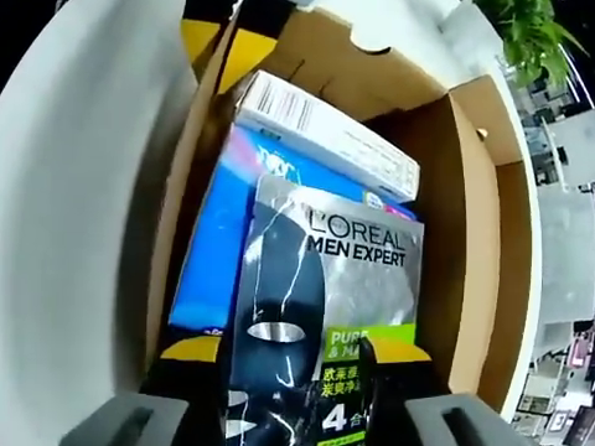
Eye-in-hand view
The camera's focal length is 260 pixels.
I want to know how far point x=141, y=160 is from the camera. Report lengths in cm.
approximately 14.9 cm
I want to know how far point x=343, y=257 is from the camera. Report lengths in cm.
approximately 12.9 cm
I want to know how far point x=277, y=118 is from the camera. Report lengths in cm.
approximately 12.0 cm
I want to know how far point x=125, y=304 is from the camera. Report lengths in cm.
approximately 13.3 cm
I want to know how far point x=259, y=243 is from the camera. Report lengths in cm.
approximately 11.3 cm
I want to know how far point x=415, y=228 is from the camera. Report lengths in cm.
approximately 15.8 cm
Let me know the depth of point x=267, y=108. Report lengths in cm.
approximately 11.8 cm
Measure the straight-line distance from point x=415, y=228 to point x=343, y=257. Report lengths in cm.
approximately 6.2 cm
